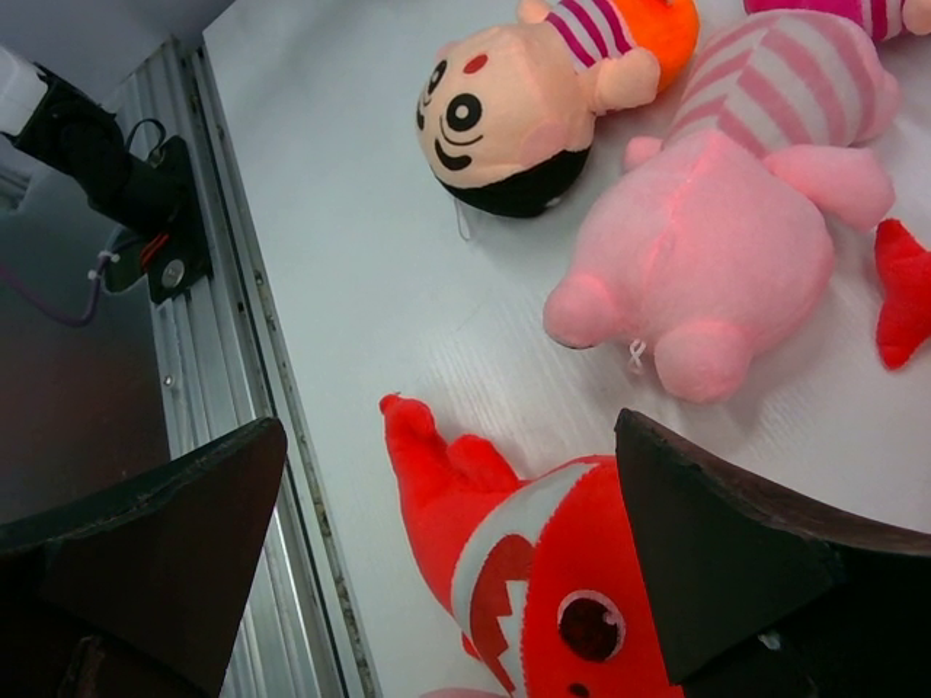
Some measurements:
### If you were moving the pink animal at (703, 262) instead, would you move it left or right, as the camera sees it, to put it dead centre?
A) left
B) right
A

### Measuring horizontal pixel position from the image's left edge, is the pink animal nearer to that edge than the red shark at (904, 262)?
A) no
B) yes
B

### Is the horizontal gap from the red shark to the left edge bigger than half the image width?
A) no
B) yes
B

